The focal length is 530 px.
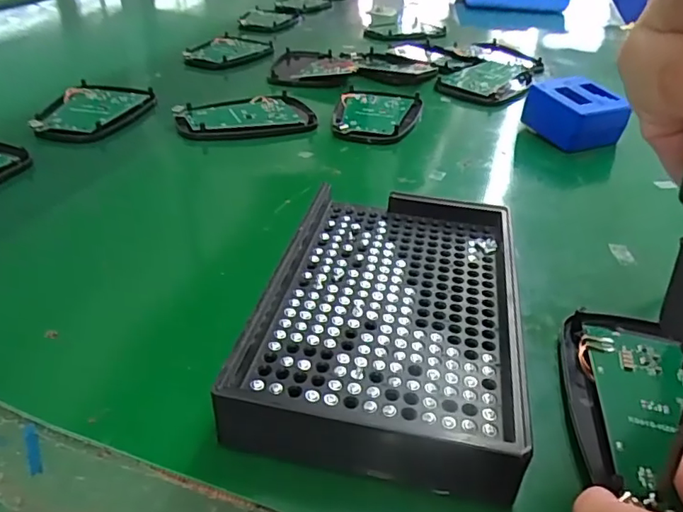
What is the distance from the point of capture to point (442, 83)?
46.8cm

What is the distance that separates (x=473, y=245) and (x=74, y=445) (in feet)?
0.561

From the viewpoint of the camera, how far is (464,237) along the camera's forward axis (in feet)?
0.804

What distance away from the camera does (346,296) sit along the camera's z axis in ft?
0.678

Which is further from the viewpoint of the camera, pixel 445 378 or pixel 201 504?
pixel 445 378

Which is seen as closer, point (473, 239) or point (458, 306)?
point (458, 306)

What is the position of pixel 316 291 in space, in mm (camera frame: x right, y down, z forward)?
(-10, 14, 208)

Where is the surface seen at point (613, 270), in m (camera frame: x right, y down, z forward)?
(0.130, 0.007, 0.255)

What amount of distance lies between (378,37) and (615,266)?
445 millimetres

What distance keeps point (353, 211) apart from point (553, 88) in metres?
0.214

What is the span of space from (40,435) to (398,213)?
17.0cm

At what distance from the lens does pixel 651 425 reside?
172 mm

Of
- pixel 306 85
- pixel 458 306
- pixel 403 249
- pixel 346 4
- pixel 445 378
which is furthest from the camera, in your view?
pixel 346 4

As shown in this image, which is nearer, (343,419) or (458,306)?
(343,419)

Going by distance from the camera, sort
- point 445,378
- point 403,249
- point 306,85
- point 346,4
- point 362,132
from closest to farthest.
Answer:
1. point 445,378
2. point 403,249
3. point 362,132
4. point 306,85
5. point 346,4

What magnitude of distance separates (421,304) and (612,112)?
9.62 inches

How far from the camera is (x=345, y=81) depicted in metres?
0.462

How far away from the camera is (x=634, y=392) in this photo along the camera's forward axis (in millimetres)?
184

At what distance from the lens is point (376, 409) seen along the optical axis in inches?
6.42

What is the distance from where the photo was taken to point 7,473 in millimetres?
156

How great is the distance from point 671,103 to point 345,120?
0.931ft

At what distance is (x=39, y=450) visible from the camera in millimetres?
162

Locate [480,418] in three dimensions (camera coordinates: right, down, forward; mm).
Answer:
(42, 49, 161)
